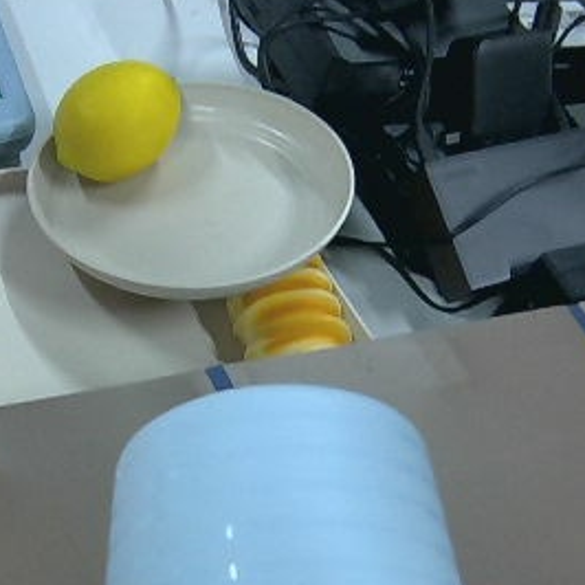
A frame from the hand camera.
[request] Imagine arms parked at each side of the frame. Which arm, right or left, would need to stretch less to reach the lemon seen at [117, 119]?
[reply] left
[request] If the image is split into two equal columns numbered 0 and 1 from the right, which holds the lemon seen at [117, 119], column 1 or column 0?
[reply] column 1
